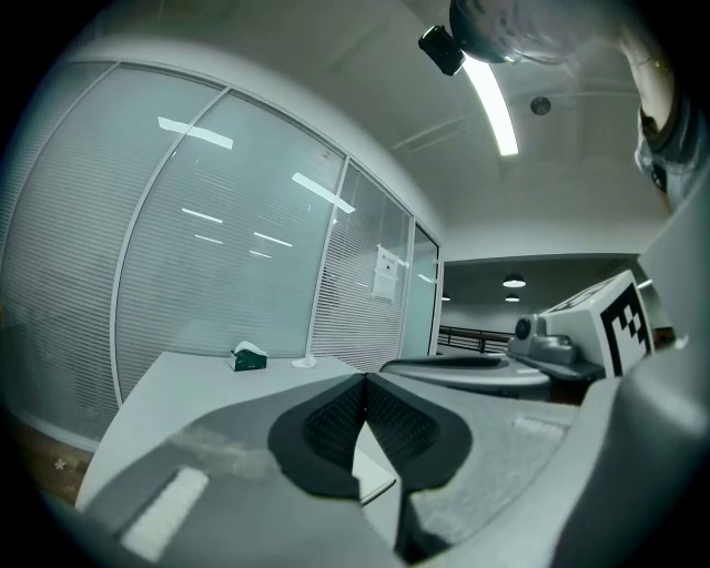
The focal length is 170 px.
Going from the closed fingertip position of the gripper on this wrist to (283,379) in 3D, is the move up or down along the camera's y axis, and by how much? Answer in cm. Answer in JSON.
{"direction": "down", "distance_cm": 35.1}

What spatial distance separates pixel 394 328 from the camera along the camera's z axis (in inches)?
64.37

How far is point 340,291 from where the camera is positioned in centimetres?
119.8

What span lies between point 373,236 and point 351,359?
3.473 ft

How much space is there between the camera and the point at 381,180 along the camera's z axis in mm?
1484

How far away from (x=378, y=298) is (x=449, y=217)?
2128 mm

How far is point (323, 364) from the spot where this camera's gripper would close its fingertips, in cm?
92.9

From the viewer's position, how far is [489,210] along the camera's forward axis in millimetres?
2010

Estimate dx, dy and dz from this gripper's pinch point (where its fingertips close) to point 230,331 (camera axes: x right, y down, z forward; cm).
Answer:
(-65.9, 17.9, 61.3)

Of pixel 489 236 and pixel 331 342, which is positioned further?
pixel 489 236

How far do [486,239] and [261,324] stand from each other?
2.797 m

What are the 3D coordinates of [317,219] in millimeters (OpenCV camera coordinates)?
(-267, -456, 1076)

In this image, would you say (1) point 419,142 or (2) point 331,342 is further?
(1) point 419,142

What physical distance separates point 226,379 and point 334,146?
166.4 centimetres

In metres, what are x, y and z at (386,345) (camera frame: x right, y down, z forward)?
(0.286, 0.579, 1.556)

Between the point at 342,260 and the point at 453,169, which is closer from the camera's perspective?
the point at 342,260

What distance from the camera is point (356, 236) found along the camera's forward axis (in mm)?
1314

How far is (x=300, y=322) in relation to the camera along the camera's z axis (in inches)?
39.08

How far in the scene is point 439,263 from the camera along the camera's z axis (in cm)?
241.9

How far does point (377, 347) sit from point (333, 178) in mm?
1484

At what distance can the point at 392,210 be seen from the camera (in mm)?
1651

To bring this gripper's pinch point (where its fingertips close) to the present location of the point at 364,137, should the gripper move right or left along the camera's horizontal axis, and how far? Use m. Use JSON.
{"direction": "right", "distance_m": 0.067}

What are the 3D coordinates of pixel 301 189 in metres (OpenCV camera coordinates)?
(-0.369, -0.641, 0.984)

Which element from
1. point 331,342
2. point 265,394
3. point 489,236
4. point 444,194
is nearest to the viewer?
point 265,394

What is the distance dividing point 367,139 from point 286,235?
4.680 feet

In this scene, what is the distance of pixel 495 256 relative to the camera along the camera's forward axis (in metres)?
1.874

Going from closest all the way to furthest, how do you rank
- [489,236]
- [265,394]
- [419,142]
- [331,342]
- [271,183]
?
1. [265,394]
2. [271,183]
3. [331,342]
4. [419,142]
5. [489,236]
